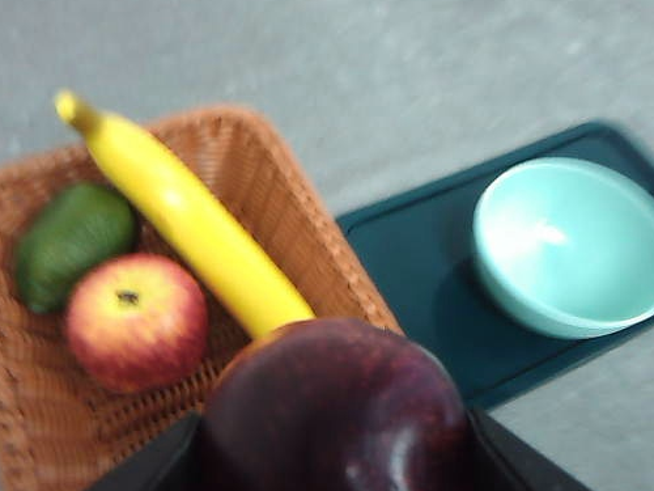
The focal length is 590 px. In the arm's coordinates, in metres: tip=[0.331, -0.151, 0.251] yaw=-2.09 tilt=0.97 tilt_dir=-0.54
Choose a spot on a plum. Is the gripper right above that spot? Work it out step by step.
Plum: pixel (338, 460)
Spot straight below the gripper: (341, 427)
Gap right in the picture ~ -0.001 m
Gap up in the picture ~ -0.016 m
Picture right, in the arm's axes = (cos(yaw), sin(yaw)) = (cos(-2.09), sin(-2.09)) = (-0.496, -0.868)
Picture up, in the arm's axes = (-sin(yaw), cos(yaw)) = (0.868, -0.496)
Move = gap right * picture right + gap up * picture up = -0.001 * (-0.496, -0.868) + (-0.016) * (0.868, -0.496) = (-0.013, 0.009) m
Goal = tip + move = (0.331, -0.151) + (-0.013, 0.009) = (0.318, -0.142) m
Distance to move = sqrt((-0.013)**2 + 0.009**2) = 0.016 m
Lined up (within 0.02 m)? 0.016 < 0.02, so yes
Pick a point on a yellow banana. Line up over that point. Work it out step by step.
Yellow banana: pixel (185, 215)
Spot straight below the gripper: (341, 427)
Gap right in the picture ~ -0.082 m
Gap up in the picture ~ 0.179 m
Picture right, in the arm's axes = (cos(yaw), sin(yaw)) = (cos(-2.09), sin(-2.09)) = (-0.496, -0.868)
Picture up, in the arm's axes = (-sin(yaw), cos(yaw)) = (0.868, -0.496)
Move = gap right * picture right + gap up * picture up = -0.082 * (-0.496, -0.868) + 0.179 * (0.868, -0.496) = (0.196, -0.018) m
Goal = tip + move = (0.331, -0.151) + (0.196, -0.018) = (0.527, -0.169) m
Distance to move = sqrt(0.196**2 + (-0.018)**2) = 0.197 m
Lined up before the move (within 0.02 m)? 0.197 >= 0.02, so no
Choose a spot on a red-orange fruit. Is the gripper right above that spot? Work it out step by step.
Red-orange fruit: pixel (135, 321)
Spot straight below the gripper: (341, 427)
Gap right in the picture ~ -0.095 m
Gap up in the picture ~ 0.105 m
Picture right, in the arm's axes = (cos(yaw), sin(yaw)) = (cos(-2.09), sin(-2.09)) = (-0.496, -0.868)
Picture up, in the arm's axes = (-sin(yaw), cos(yaw)) = (0.868, -0.496)
Move = gap right * picture right + gap up * picture up = -0.095 * (-0.496, -0.868) + 0.105 * (0.868, -0.496) = (0.138, 0.030) m
Goal = tip + move = (0.331, -0.151) + (0.138, 0.030) = (0.469, -0.121) m
Distance to move = sqrt(0.138**2 + 0.030**2) = 0.141 m
Lined up (within 0.02 m)? 0.141 >= 0.02, so no
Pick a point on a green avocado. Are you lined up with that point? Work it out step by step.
Green avocado: pixel (73, 237)
Spot straight below the gripper: (341, 427)
Gap right in the picture ~ -0.140 m
Gap up in the picture ~ 0.162 m
Picture right, in the arm's axes = (cos(yaw), sin(yaw)) = (cos(-2.09), sin(-2.09)) = (-0.496, -0.868)
Picture up, in the arm's axes = (-sin(yaw), cos(yaw)) = (0.868, -0.496)
Move = gap right * picture right + gap up * picture up = -0.140 * (-0.496, -0.868) + 0.162 * (0.868, -0.496) = (0.210, 0.041) m
Goal = tip + move = (0.331, -0.151) + (0.210, 0.041) = (0.541, -0.110) m
Distance to move = sqrt(0.210**2 + 0.041**2) = 0.214 m
Lined up (within 0.02 m)? 0.214 >= 0.02, so no
